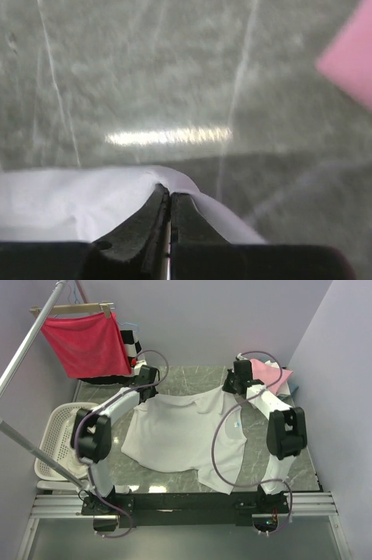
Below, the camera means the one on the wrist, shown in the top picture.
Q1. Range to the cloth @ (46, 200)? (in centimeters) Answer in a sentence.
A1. In this image, the depth of the cloth @ (46, 200) is roughly 30.0 centimeters.

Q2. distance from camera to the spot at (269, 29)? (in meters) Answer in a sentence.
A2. In camera coordinates, the spot at (269, 29) has a depth of 0.227 meters.

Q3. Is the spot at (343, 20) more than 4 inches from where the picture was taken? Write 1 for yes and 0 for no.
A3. 1

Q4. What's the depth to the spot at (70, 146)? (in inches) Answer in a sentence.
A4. The camera is separated from the spot at (70, 146) by 11.6 inches.

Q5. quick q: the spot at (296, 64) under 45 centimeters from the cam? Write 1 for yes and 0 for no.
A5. 1

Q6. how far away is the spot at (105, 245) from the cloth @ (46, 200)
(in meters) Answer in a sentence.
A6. Between the cloth @ (46, 200) and the spot at (105, 245), the distance is 0.260 meters.

